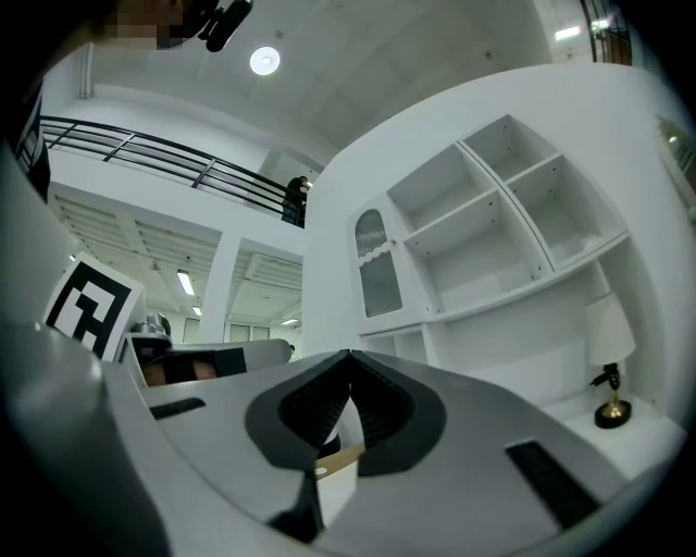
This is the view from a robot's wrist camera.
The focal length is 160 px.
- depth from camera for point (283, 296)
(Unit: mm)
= 3394
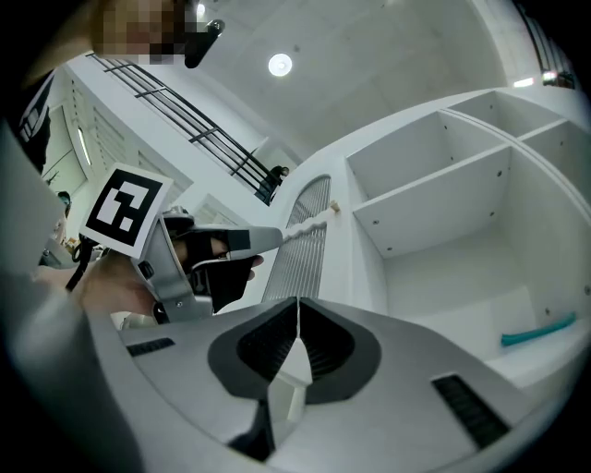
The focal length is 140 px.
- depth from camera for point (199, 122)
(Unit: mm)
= 1734
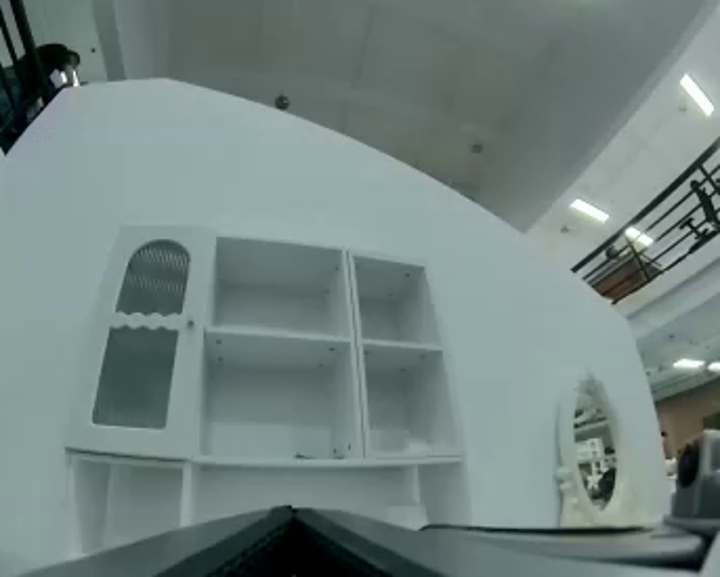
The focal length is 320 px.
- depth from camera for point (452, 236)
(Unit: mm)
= 1703
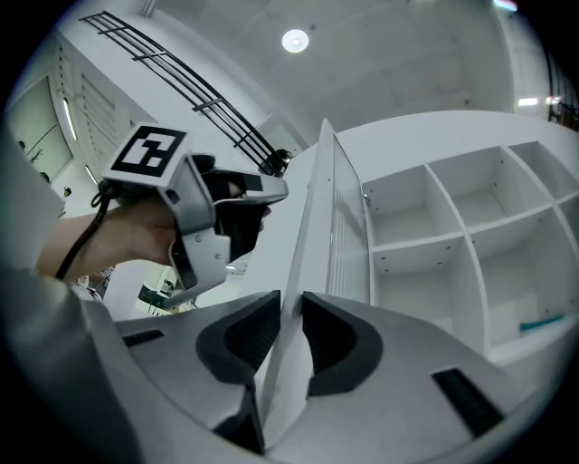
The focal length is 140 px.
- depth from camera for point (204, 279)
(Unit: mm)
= 99
